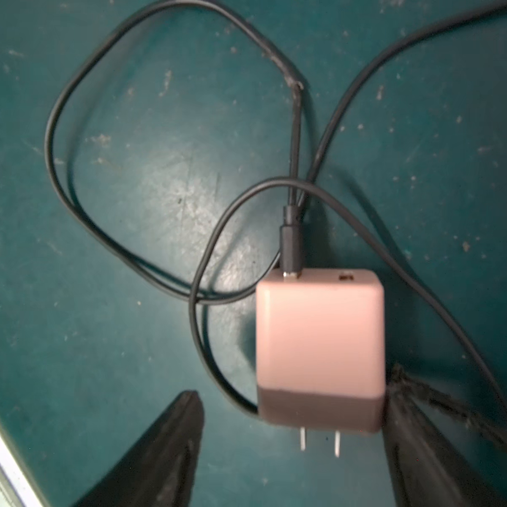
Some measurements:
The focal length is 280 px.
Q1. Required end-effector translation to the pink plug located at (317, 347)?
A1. right 1 centimetre, up 3 centimetres, back 0 centimetres

